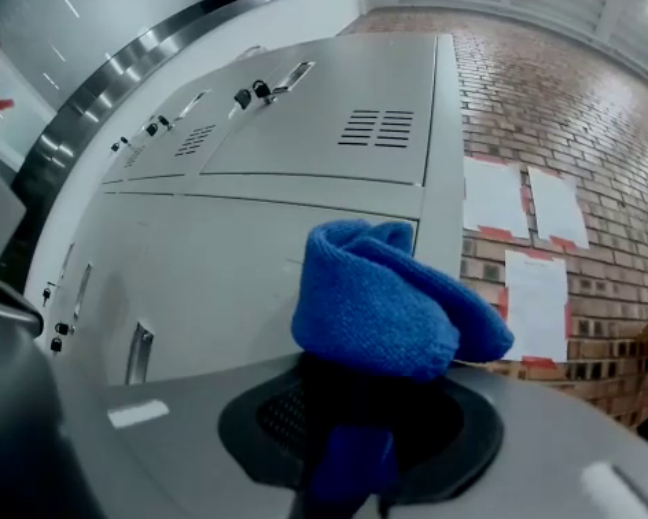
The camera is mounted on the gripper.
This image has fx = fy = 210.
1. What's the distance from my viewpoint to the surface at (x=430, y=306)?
6.7 centimetres
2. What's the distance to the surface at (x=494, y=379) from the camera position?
5.3 centimetres
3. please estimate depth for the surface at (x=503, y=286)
43.0 centimetres
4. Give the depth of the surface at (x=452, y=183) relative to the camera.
13.4 centimetres
